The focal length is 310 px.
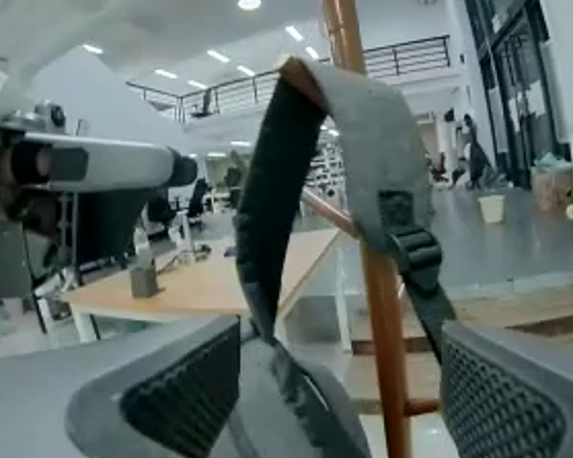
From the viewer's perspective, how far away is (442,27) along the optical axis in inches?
188.33

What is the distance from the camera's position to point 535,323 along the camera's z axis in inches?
49.55

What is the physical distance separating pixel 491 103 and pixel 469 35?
1.372 metres

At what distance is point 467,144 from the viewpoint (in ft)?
15.758

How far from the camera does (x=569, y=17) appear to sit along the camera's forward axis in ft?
4.762

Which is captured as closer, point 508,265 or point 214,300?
point 214,300

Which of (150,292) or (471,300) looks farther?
(471,300)

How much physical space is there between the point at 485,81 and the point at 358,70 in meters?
5.805

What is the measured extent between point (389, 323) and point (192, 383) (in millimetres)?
242

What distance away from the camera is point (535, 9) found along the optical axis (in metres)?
2.280

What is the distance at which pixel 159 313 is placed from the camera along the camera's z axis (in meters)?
0.982

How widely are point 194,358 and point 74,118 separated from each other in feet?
14.402

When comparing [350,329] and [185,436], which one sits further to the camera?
[350,329]

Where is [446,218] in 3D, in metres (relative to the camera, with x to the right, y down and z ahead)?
(1.804, -0.078, 3.223)

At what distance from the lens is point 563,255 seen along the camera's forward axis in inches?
62.85

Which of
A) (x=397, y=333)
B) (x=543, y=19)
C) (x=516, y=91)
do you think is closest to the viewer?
(x=397, y=333)

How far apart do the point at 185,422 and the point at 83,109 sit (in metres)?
4.552

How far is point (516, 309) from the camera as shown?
141.9 cm

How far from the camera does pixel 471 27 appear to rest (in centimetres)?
419.0

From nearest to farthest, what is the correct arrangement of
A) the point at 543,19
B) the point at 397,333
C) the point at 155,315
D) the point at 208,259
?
the point at 397,333
the point at 155,315
the point at 208,259
the point at 543,19

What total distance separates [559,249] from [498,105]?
349.7 centimetres

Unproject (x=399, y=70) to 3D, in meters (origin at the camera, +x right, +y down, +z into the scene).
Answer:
(2.212, -3.157, 5.396)

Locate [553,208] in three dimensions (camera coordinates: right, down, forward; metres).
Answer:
(2.536, -0.111, 2.315)
